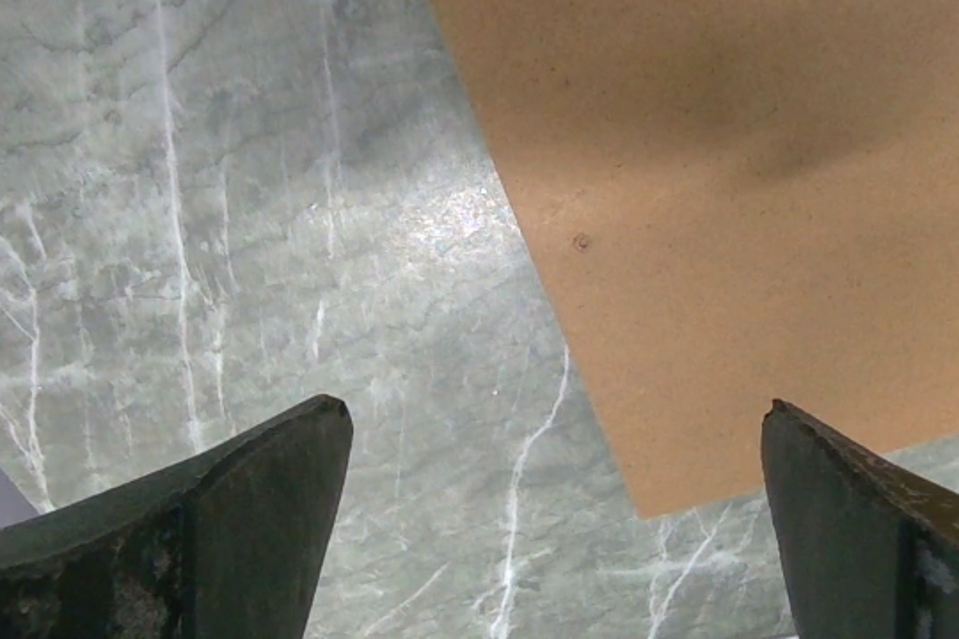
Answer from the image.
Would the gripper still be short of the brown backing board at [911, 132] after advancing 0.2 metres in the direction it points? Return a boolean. false
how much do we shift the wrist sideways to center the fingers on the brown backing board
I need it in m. right: 0.09 metres
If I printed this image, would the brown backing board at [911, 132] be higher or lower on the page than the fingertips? higher
